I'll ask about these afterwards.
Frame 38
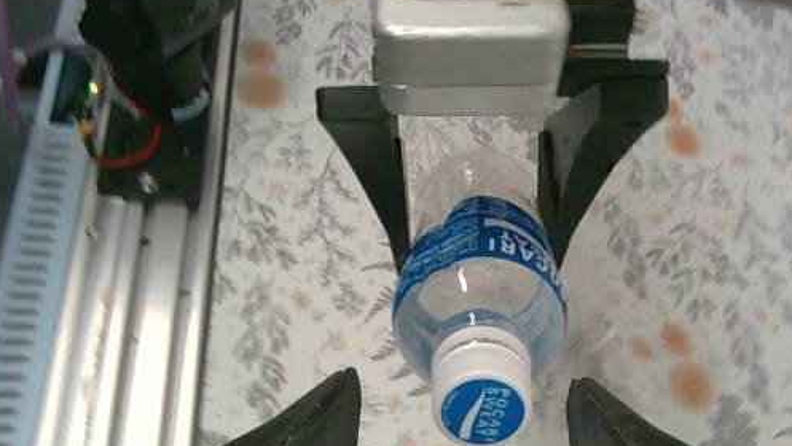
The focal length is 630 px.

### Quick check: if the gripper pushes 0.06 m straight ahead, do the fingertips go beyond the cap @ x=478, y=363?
Yes

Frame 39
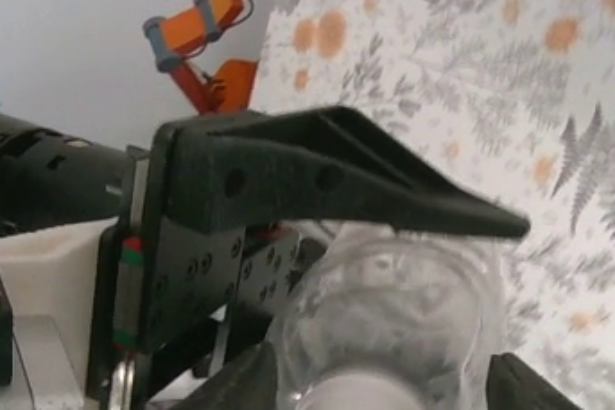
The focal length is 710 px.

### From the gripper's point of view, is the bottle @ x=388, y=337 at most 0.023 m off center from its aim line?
Yes

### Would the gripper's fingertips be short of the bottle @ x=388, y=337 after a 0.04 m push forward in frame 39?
No

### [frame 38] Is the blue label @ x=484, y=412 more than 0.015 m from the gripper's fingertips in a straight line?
Yes

